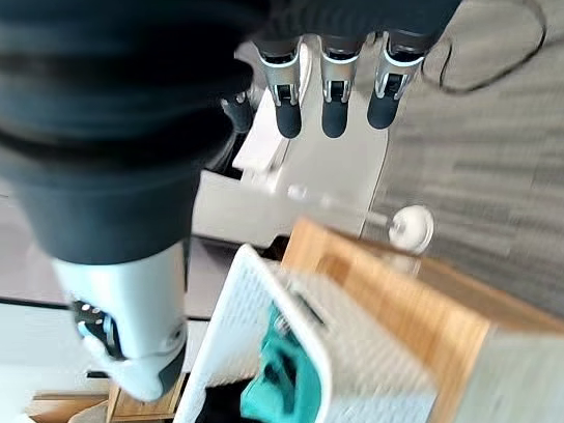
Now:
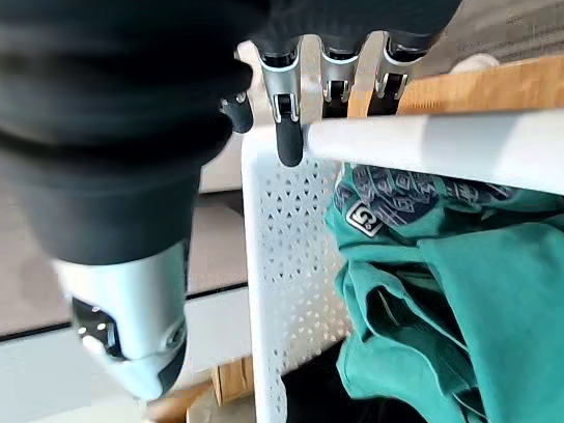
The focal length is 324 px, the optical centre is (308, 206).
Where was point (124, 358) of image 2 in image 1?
on the gripper
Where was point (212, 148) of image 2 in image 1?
on the gripper
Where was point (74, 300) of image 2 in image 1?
on the gripper
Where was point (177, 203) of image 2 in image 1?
on the gripper
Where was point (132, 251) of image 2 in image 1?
on the gripper
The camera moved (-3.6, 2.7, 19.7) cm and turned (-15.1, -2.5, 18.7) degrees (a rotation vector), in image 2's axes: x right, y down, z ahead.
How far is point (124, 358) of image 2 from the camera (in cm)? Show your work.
In image 1: it moves with the camera, so can't triangulate
Estimated depth ≈ 8.9 cm
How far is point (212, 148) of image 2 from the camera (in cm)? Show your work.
In image 1: it moves with the camera, so can't triangulate
Estimated depth ≈ 6.8 cm
